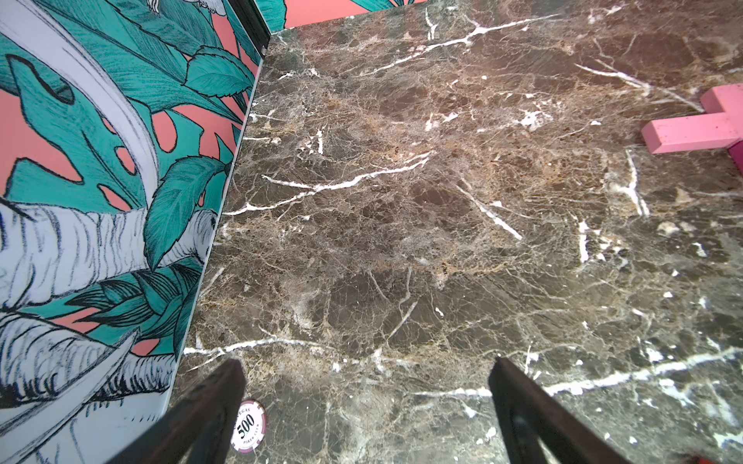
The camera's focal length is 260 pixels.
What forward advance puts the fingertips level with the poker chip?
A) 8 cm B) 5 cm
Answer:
A)
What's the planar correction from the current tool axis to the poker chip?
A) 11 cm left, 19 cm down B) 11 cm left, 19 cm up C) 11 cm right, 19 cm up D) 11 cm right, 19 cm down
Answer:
A)
